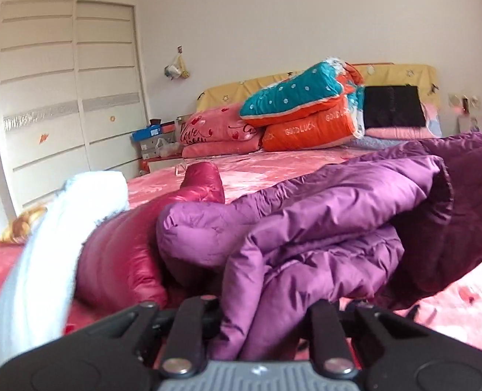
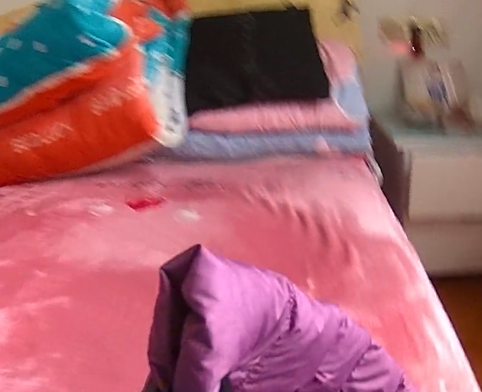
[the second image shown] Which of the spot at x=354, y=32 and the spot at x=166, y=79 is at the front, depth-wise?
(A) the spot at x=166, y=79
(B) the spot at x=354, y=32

A

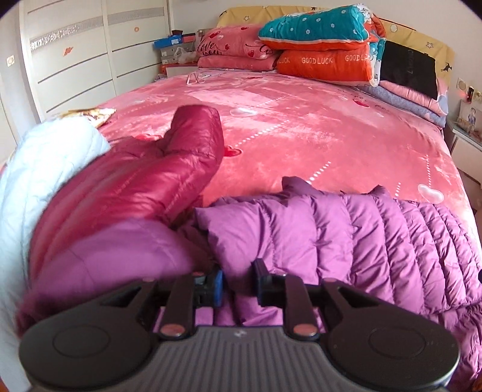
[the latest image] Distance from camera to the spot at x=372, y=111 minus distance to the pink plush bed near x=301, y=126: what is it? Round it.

0.2 m.

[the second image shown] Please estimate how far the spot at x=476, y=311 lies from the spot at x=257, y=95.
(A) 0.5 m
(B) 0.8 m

B

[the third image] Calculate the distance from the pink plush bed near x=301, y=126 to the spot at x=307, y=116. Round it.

0.1 m.

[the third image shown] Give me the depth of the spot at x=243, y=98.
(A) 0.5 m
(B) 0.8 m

B

